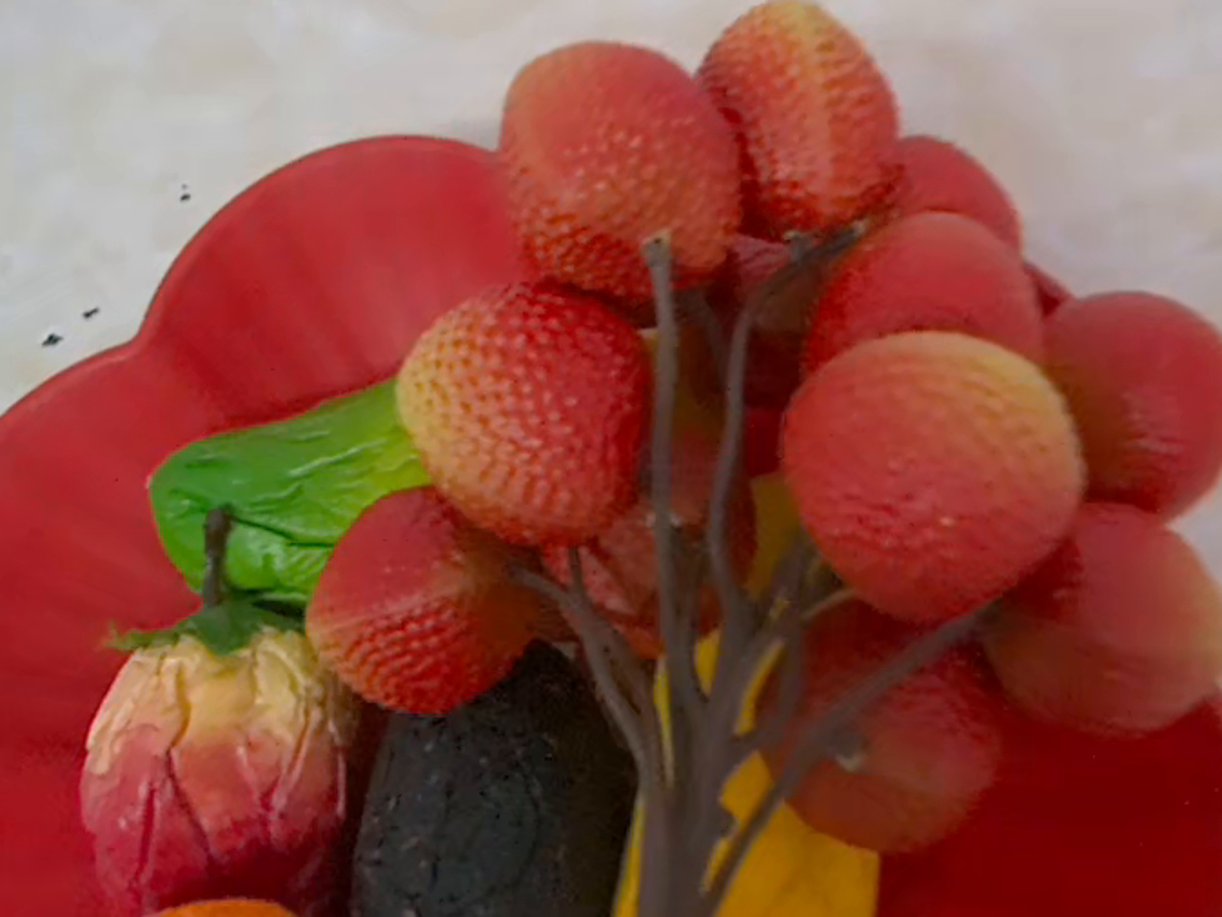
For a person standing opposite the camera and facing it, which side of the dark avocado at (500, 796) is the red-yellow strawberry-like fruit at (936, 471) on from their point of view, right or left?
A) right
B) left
B
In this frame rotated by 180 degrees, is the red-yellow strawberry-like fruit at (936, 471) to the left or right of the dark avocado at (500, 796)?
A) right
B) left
B
